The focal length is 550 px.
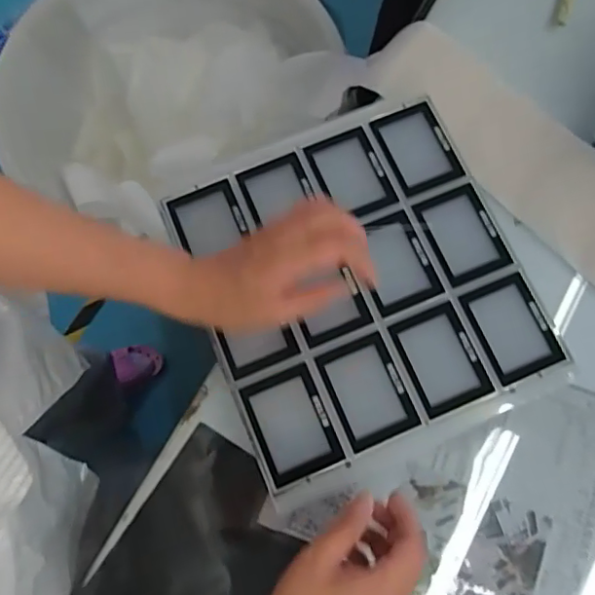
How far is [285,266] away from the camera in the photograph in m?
0.39

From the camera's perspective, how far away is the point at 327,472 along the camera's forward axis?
0.44 meters

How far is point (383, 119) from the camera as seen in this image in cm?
51.8

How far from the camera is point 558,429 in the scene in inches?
19.30

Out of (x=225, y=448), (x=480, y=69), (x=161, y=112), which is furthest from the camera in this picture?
(x=161, y=112)

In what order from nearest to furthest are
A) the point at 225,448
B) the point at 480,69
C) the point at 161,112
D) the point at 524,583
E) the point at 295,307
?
the point at 295,307
the point at 524,583
the point at 480,69
the point at 225,448
the point at 161,112

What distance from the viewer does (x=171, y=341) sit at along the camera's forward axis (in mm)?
1311

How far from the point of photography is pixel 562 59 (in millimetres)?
774

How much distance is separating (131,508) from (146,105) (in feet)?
2.54

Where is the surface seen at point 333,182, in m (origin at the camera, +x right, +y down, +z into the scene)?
(0.033, -0.105, 0.505)

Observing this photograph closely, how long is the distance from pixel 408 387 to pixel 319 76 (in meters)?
0.55

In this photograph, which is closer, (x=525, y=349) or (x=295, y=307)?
(x=295, y=307)

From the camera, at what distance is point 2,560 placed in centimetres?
27.7

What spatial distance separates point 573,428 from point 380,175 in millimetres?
289

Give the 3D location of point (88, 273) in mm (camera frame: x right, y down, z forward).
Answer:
(-140, -16, 374)

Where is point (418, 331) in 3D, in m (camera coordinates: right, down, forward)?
(0.103, 0.029, 0.468)

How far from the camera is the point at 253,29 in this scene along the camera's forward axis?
0.96 metres

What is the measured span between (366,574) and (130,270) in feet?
0.83

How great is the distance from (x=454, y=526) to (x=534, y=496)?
0.08m

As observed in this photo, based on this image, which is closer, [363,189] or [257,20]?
[363,189]

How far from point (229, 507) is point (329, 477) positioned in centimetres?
52.0

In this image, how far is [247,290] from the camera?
0.39m

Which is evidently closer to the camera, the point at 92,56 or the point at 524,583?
the point at 524,583
